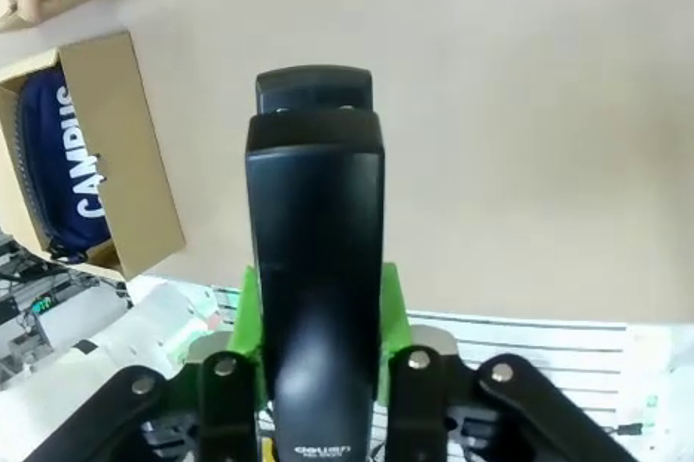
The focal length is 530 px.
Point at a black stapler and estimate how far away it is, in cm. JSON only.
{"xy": [315, 199], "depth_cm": 10.3}
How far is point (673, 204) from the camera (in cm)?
28.3
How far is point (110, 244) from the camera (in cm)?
57.1
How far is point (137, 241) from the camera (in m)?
0.518
